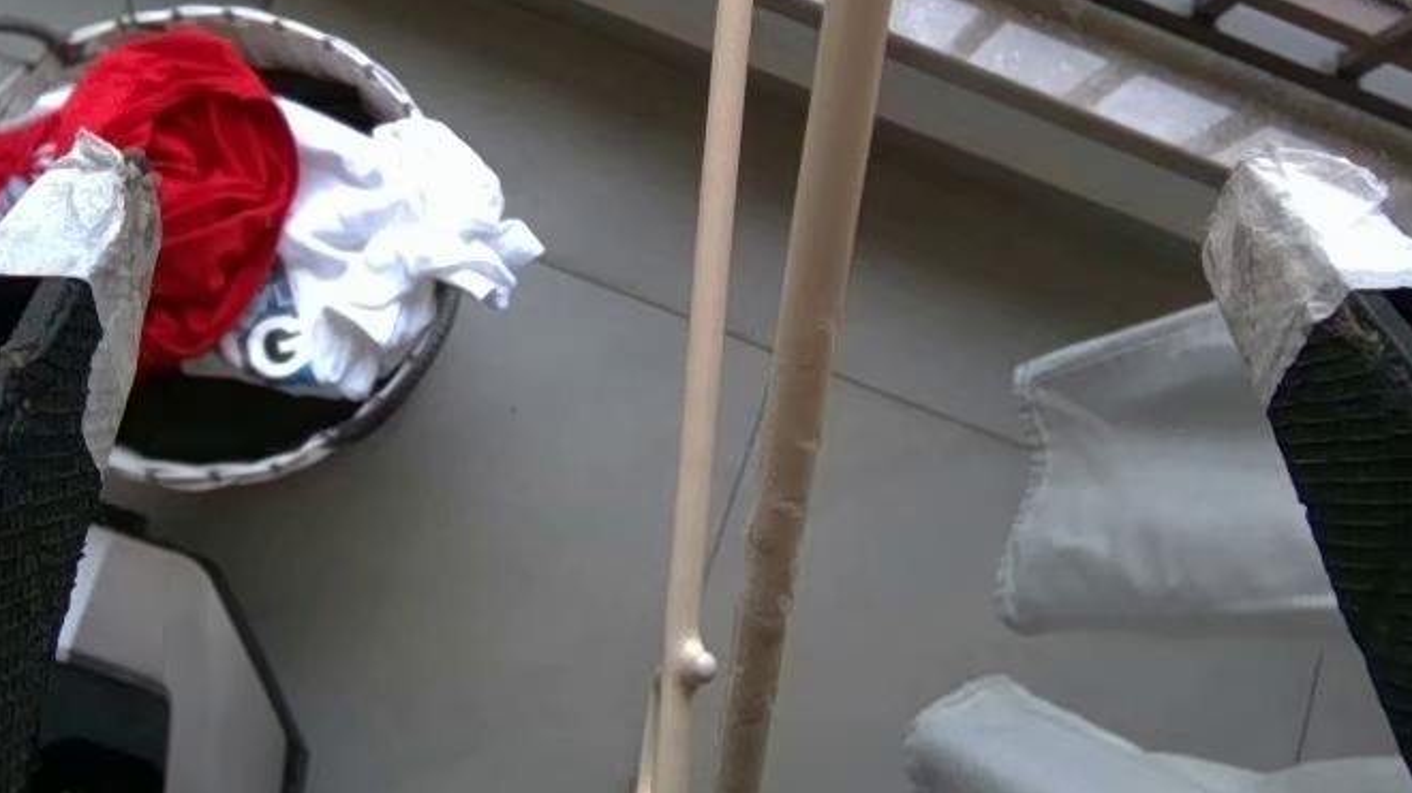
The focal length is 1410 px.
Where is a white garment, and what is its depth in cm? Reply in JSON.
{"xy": [396, 214], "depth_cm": 95.3}
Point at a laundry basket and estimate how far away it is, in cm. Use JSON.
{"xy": [217, 432], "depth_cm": 100.0}
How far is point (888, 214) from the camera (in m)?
1.300
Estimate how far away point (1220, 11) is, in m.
1.056
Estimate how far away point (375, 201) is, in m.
0.960
